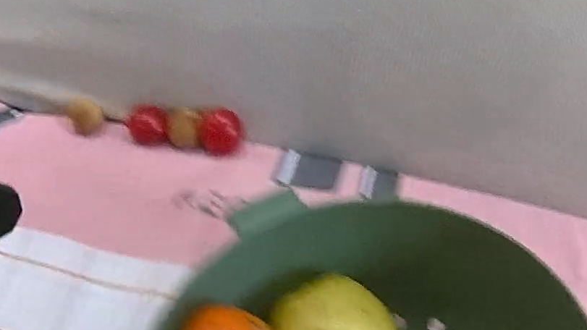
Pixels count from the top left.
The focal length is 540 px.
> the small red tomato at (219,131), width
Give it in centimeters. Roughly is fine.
3 cm
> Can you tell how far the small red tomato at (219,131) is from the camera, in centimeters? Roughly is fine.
34 cm
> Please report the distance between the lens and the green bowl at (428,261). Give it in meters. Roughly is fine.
0.22 m
